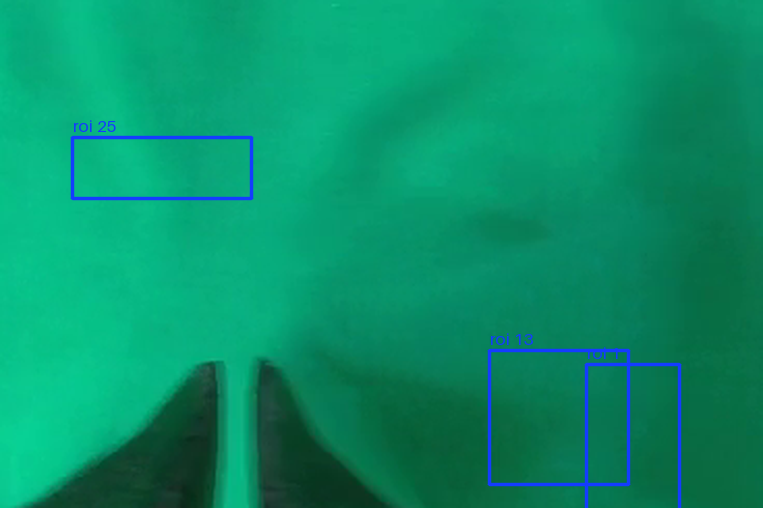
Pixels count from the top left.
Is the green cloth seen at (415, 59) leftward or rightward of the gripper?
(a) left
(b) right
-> (b)
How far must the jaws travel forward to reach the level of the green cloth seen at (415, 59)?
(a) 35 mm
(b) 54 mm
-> (a)
